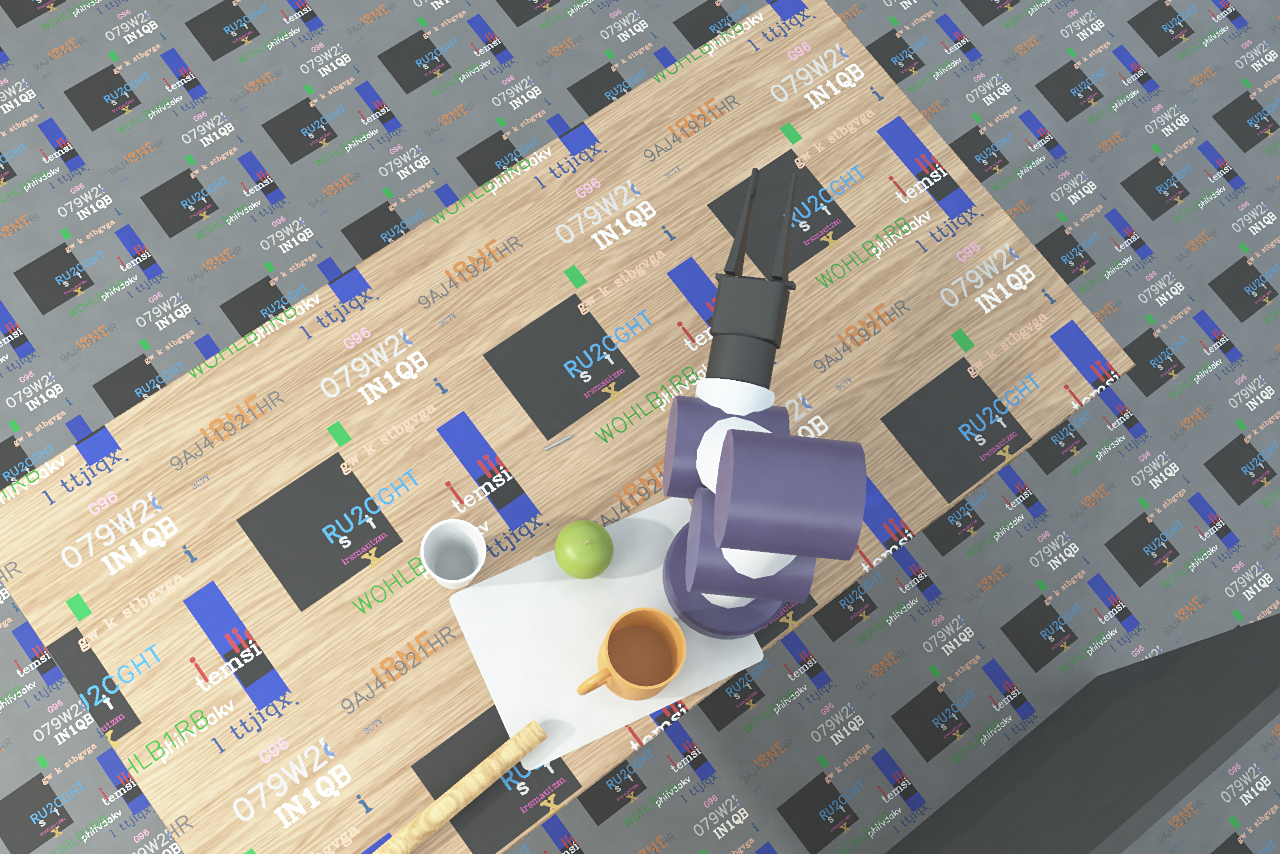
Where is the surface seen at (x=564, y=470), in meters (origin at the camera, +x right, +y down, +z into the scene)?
(-0.086, 0.050, 1.762)

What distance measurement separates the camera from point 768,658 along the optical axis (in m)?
2.480

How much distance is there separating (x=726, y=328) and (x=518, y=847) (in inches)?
42.13

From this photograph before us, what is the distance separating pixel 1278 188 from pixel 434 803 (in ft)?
6.623

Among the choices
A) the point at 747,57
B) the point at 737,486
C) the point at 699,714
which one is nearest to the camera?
the point at 737,486

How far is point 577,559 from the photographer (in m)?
1.676

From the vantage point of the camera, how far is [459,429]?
1763 millimetres

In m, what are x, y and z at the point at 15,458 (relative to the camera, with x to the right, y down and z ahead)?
(-0.993, 0.050, 2.448)

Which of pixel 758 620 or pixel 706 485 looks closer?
pixel 706 485

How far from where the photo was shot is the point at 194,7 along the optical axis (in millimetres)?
2707

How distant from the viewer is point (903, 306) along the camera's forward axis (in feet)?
6.116

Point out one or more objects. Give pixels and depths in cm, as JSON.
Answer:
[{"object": "mug", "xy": [638, 655], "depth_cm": 170.5}]

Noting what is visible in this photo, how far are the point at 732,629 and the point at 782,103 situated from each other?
674 mm

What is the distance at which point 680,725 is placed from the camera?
243.5 cm

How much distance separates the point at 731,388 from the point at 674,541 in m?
0.207

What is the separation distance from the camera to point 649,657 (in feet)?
5.596

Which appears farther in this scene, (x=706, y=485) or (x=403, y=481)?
(x=403, y=481)

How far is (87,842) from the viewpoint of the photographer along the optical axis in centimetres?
229.5
